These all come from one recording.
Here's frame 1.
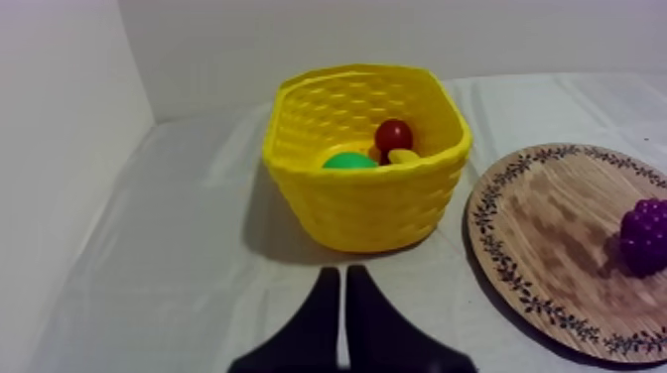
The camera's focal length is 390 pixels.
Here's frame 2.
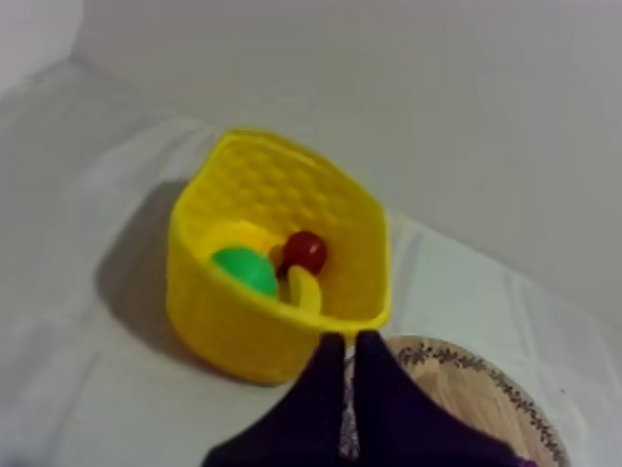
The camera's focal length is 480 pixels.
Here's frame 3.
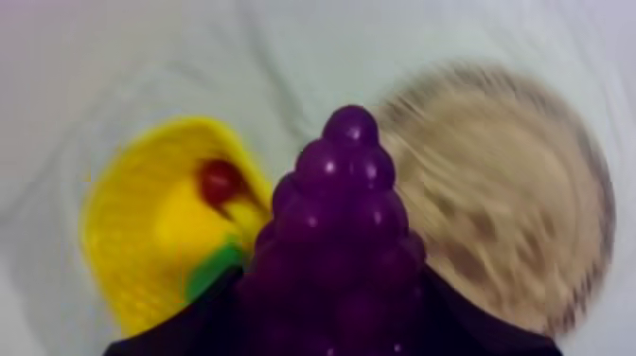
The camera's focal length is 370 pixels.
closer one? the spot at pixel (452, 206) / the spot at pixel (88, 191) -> The spot at pixel (452, 206).
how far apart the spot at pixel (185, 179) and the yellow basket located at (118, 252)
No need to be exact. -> Approximately 11cm.
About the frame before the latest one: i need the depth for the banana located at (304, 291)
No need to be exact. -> Approximately 46cm.
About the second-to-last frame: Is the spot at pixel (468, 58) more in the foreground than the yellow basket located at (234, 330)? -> No.
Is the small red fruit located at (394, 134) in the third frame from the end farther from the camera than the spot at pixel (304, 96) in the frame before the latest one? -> No.
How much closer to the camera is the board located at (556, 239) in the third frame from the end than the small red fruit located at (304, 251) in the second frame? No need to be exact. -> 18cm.
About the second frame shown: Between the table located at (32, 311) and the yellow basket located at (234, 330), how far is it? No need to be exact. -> Approximately 17cm.
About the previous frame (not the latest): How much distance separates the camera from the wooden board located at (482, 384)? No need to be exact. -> Approximately 49cm.
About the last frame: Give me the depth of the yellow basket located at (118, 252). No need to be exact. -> Approximately 33cm.
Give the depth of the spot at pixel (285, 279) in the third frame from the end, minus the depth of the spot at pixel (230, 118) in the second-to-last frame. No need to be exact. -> -31cm.
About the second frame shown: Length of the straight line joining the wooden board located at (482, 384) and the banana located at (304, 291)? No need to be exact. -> Approximately 23cm.
